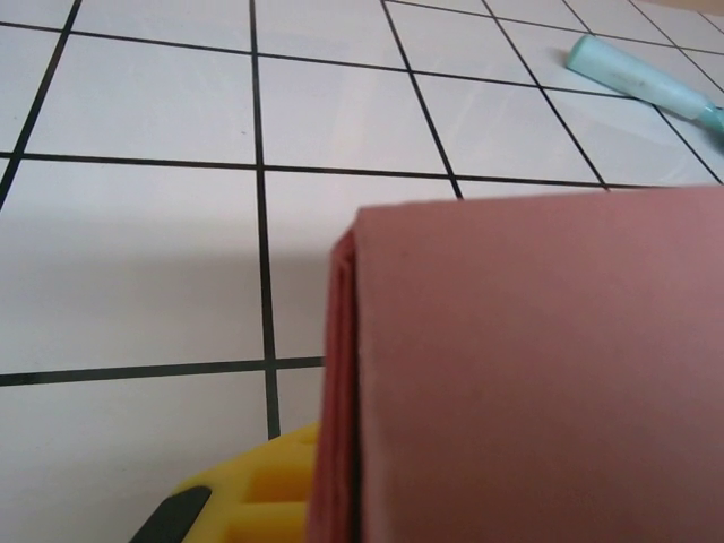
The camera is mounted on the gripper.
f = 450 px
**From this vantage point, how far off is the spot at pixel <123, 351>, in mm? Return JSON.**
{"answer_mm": 148}

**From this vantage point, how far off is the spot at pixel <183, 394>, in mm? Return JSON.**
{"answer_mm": 144}

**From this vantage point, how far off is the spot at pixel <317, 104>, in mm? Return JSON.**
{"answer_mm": 250}

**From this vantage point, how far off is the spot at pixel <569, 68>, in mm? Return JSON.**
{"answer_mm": 343}

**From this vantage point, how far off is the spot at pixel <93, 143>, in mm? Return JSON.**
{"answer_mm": 198}

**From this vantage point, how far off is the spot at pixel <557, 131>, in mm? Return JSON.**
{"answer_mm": 288}

